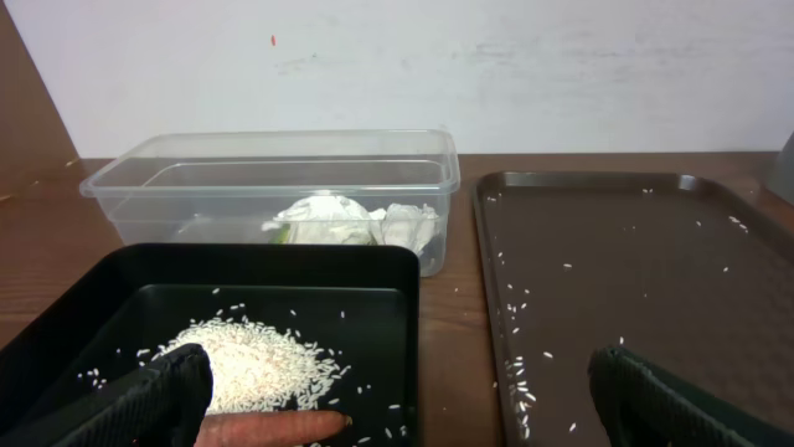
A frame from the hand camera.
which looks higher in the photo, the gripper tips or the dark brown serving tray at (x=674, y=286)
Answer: the dark brown serving tray at (x=674, y=286)
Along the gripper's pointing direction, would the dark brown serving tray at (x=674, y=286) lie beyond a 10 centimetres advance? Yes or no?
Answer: yes
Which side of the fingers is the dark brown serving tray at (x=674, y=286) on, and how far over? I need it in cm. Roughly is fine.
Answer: right: 24
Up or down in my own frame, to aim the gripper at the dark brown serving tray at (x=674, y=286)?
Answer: down
